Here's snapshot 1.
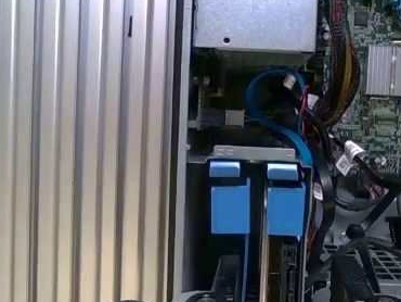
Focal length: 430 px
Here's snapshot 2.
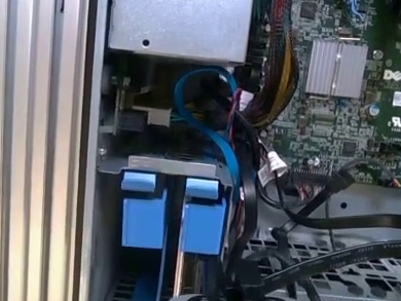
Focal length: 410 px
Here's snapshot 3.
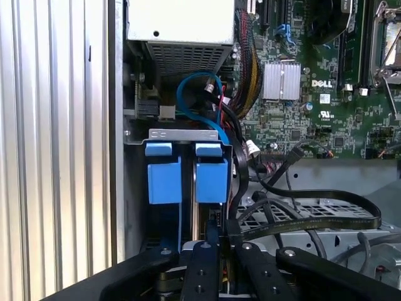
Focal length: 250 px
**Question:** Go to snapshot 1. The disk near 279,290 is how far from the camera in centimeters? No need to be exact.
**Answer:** 24

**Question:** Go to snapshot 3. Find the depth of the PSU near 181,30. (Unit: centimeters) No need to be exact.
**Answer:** 14

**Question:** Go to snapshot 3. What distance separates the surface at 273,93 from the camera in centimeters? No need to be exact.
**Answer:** 29

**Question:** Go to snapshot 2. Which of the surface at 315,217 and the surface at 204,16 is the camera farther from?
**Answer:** surface at 315,217

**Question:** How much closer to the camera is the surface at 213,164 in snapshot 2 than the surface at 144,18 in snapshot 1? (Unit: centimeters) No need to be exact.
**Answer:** 18

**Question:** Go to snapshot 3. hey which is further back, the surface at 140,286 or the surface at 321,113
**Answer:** surface at 321,113

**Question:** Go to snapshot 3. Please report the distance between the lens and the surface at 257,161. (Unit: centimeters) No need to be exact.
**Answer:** 30

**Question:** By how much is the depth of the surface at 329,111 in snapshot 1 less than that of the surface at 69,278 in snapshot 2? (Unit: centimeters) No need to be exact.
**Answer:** 9

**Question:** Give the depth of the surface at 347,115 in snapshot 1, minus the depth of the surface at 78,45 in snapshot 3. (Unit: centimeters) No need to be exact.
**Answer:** 6

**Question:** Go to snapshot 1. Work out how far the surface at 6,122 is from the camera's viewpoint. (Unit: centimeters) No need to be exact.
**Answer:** 40

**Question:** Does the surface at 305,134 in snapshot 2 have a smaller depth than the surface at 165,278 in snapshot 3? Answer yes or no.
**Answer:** No

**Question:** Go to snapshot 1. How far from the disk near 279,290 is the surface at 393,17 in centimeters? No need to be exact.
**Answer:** 25

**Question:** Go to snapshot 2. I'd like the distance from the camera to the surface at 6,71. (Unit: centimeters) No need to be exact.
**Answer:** 35

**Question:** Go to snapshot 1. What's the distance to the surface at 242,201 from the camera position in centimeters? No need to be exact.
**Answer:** 23

